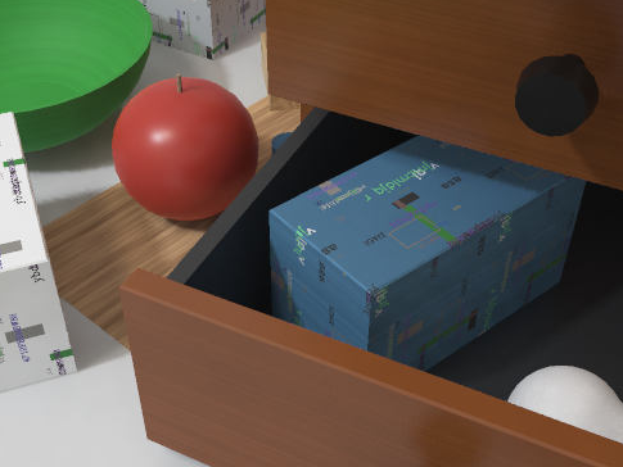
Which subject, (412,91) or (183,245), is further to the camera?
(183,245)

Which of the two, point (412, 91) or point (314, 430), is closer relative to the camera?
point (314, 430)

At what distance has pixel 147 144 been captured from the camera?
1.537 feet

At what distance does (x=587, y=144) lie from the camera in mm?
344

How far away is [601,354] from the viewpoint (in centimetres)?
42.6

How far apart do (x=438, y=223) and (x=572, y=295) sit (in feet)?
0.367

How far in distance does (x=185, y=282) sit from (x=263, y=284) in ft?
0.270

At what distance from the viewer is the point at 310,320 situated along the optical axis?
1.314ft

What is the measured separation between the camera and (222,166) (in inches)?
18.71

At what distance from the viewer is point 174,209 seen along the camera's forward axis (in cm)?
48.5

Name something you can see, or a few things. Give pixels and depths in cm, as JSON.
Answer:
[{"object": "bowl", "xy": [18, 55], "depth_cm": 62.8}]

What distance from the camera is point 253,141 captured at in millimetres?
493

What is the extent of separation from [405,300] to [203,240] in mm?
85

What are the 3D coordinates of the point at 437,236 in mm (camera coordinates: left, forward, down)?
(-51, 375, 1)

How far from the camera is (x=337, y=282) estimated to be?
367 millimetres

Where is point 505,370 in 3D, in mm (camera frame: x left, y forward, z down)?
(-88, 418, 62)

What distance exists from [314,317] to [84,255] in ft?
0.524
